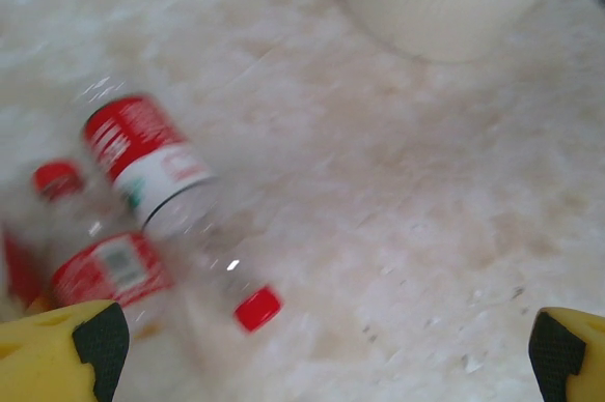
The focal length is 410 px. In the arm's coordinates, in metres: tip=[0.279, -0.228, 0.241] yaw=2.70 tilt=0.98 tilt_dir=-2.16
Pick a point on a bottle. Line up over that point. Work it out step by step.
Bottle: at (98, 257)
Where the gripper would land: (258, 374)
Offset right in the picture ≈ -0.107 m
Offset up in the picture ≈ 0.058 m
Picture right, in the arm's axes = (cos(yaw), sin(yaw)) = (cos(2.70), sin(2.70)) = (-0.904, 0.427)
Picture up, in the arm's axes = (-sin(yaw), cos(yaw)) = (-0.427, -0.904)
Move = offset right · picture right + offset up · picture up = -0.107 · (-0.904, 0.427) + 0.058 · (-0.427, -0.904) = (0.072, -0.098) m
Goal = tip + move = (0.279, -0.228) + (0.072, -0.098) = (0.351, -0.326) m
Length of the move = √(0.072² + (-0.098)²) = 0.122 m
Lined up to begin with (within 0.02 m)? 0.122 ≥ 0.02, so no
